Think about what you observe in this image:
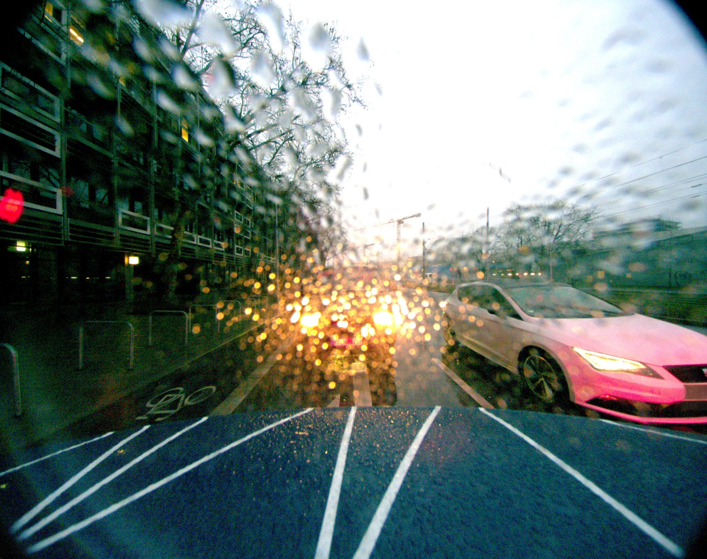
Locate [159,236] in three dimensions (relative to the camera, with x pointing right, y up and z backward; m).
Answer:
(-13.22, 3.11, -16.84)

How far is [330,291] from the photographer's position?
602 centimetres

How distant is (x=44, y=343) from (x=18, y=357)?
1419 mm

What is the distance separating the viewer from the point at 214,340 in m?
7.10

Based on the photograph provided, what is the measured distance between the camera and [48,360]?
520 centimetres

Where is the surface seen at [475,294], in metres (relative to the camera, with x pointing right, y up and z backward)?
(2.35, -0.24, -4.86)

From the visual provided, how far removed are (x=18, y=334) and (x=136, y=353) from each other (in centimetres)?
510

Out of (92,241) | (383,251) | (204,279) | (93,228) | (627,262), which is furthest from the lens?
(383,251)

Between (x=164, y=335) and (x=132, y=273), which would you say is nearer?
(x=164, y=335)

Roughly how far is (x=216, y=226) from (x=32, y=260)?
1386 centimetres

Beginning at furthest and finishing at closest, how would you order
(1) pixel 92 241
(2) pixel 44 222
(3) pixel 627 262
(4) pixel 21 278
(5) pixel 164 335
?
(3) pixel 627 262, (4) pixel 21 278, (1) pixel 92 241, (2) pixel 44 222, (5) pixel 164 335

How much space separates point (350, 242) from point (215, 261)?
41.0 meters

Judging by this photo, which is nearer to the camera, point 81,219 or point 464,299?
point 464,299

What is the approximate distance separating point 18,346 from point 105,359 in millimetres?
3096

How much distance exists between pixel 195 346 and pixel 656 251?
52.9 meters

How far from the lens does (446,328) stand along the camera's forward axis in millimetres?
5550

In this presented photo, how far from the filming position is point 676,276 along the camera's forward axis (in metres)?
31.5

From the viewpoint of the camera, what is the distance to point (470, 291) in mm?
5101

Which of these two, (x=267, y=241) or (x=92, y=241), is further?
(x=267, y=241)

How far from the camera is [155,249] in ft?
53.5

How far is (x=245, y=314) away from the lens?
12.5m

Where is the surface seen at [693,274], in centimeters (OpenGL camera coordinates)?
(4074, 91, -2988)

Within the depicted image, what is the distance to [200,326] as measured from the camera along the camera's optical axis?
9226 mm
